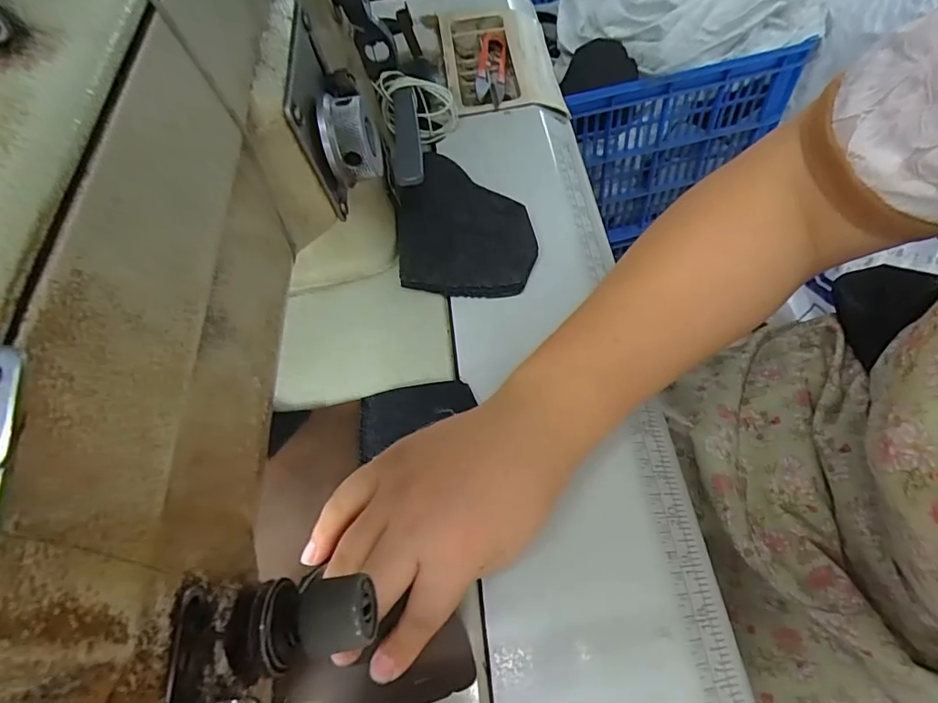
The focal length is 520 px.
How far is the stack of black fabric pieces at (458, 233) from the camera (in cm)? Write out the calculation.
Edges: (444, 155), (445, 296)
Actual span: about 10.0 cm
Apparent span = sqrt((445 - 444)^2 + (296 - 155)^2) = 141 px
Distance from the camera = focal length * actual span / apparent span = 520 * 10.0 / 141 = 36.9 cm
